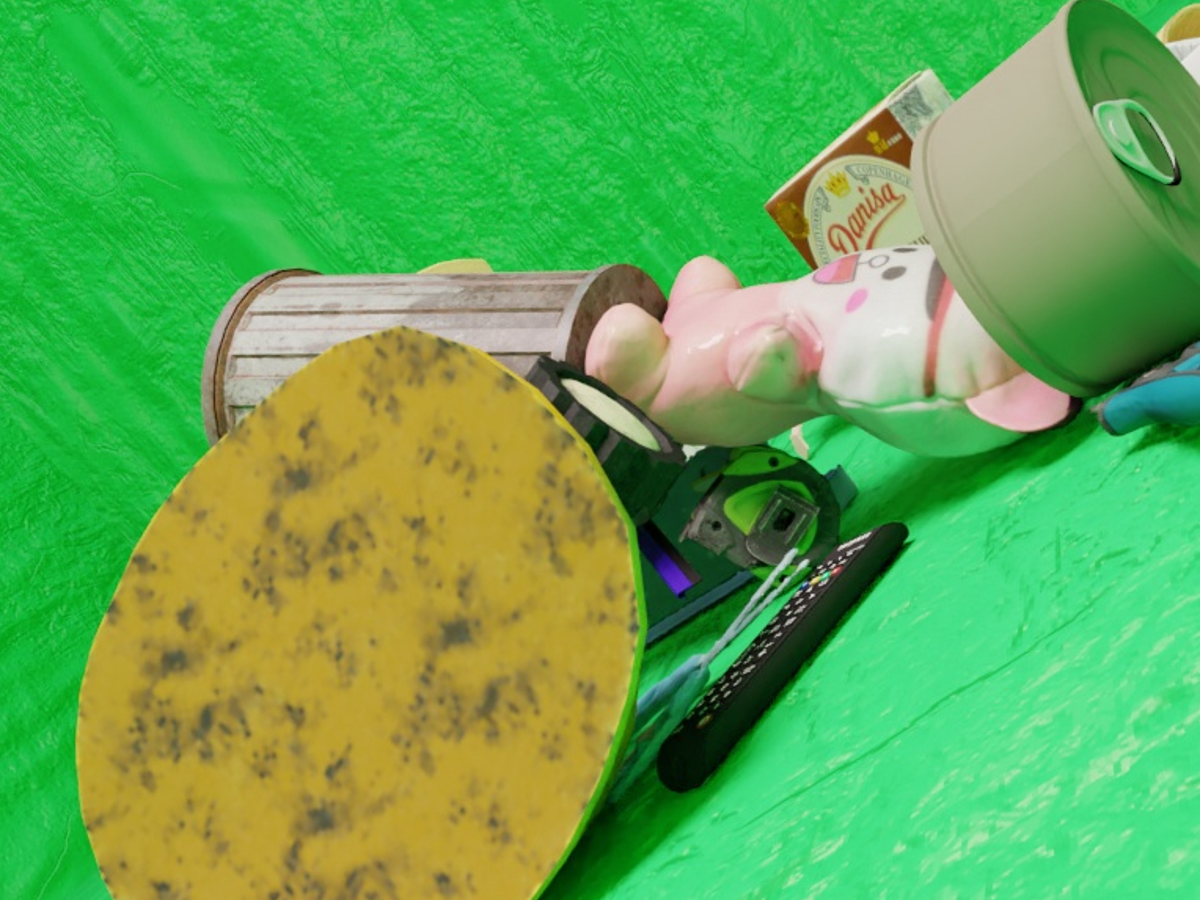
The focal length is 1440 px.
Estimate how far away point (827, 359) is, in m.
0.575
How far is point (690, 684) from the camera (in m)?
0.599
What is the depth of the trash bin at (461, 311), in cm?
70.1
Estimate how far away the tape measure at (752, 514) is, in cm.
65.8
